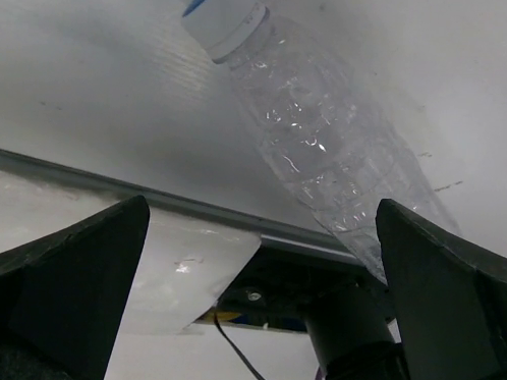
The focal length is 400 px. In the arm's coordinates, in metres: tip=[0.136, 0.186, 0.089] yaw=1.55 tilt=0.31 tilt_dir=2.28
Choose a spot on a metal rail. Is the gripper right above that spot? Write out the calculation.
Metal rail: pixel (94, 181)
Where the gripper would land: (230, 101)
Gap right in the picture ≈ -0.079 m
Gap up in the picture ≈ -0.041 m
Picture right, in the arm's axes = (cos(yaw), sin(yaw)) = (cos(1.55), sin(1.55)) = (0.021, 1.000)
Picture up, in the arm's axes = (-sin(yaw), cos(yaw)) = (-1.000, 0.021)
Move = gap right * picture right + gap up * picture up = -0.079 * (0.021, 1.000) + (-0.041) * (-1.000, 0.021) = (0.039, -0.080) m
New position = tip + move = (0.136, 0.186) + (0.039, -0.080) = (0.175, 0.106) m
Length of the move = sqrt(0.039^2 + (-0.080)^2) = 0.089 m
Lined up (within 0.02 m)? 0.089 >= 0.02, so no
